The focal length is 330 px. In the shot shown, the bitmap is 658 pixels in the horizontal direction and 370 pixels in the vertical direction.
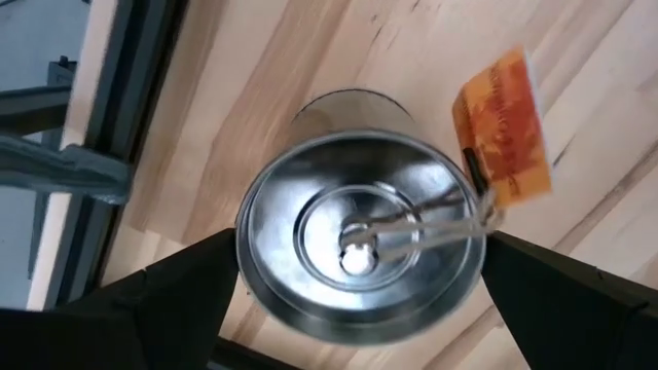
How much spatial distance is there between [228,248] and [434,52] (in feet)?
0.43

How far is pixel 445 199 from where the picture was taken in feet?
0.28

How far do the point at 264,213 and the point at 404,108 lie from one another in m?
0.11

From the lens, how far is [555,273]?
0.241 ft

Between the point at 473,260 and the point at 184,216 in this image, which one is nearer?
the point at 473,260

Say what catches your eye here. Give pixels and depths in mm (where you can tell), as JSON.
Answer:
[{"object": "silver tin can", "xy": [359, 256], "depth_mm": 84}, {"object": "orange tag", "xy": [503, 122]}]

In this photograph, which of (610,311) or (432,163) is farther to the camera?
(432,163)

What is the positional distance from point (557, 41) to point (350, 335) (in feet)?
0.54

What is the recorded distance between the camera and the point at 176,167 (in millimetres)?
188

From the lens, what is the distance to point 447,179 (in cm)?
8.4

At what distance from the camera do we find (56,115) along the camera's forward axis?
201mm

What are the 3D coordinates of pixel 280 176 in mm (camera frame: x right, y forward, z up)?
(-13, 86, 3)

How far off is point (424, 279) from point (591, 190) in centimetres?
15.4

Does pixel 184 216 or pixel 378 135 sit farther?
pixel 184 216

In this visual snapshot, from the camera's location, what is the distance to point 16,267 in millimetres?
1213

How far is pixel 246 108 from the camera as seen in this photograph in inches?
6.88

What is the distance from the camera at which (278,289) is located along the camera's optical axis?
97mm

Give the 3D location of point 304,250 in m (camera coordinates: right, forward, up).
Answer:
(-0.007, 0.090, -0.017)
